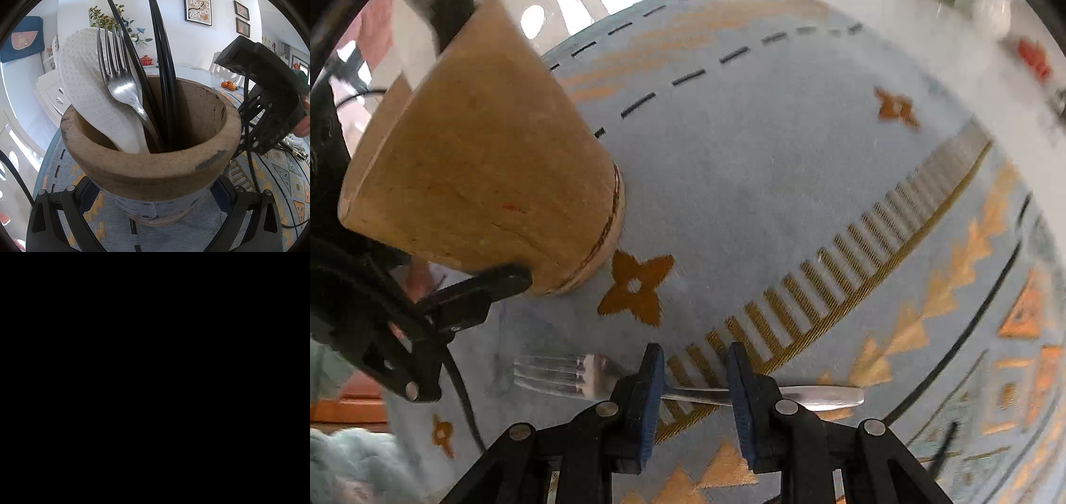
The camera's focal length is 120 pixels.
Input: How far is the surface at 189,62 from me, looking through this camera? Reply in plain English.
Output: About 89.9 centimeters from the camera.
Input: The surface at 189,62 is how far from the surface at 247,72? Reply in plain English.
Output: ~99.7 centimeters
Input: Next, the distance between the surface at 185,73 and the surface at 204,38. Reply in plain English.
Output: Looks like 54.9 centimeters.
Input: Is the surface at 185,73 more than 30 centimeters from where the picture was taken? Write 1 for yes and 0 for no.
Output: 1
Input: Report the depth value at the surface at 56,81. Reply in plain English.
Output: Maybe 36.6 centimeters.
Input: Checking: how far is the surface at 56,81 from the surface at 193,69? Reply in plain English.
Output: About 84.4 centimeters.
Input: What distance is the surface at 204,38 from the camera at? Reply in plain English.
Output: I'd say 75.3 centimeters.
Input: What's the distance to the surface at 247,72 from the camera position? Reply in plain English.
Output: Approximately 8.2 centimeters.
